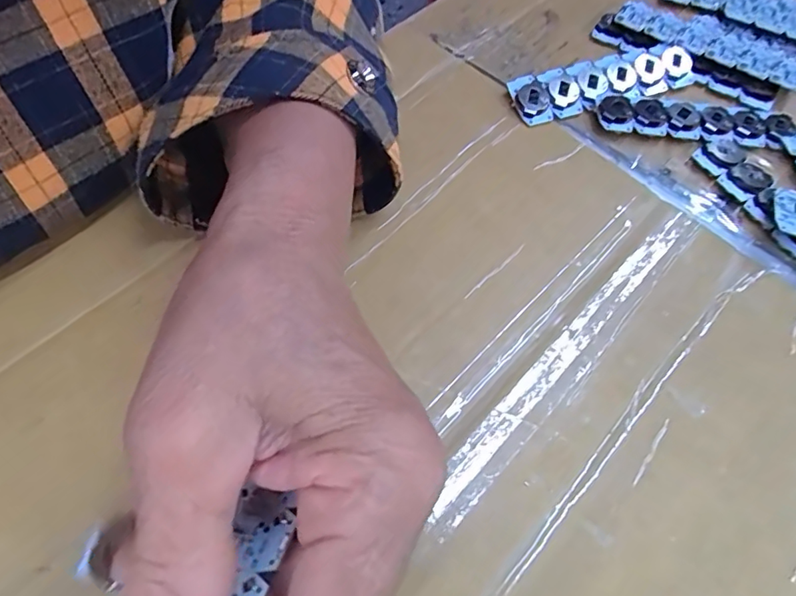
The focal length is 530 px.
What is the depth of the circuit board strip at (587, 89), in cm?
29.2
